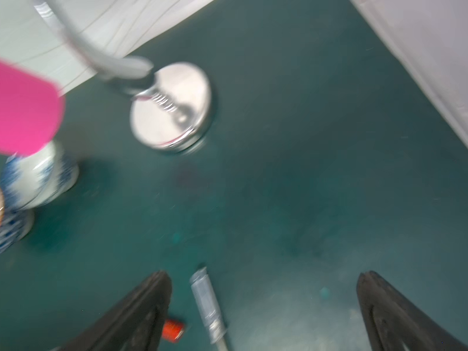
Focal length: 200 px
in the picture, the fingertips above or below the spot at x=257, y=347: Above.
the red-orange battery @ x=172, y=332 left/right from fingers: Left 0.11 metres.
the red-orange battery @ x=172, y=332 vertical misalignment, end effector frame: Down 0.20 metres.
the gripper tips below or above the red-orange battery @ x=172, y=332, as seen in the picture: Above.
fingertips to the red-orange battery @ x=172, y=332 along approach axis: 0.08 metres.
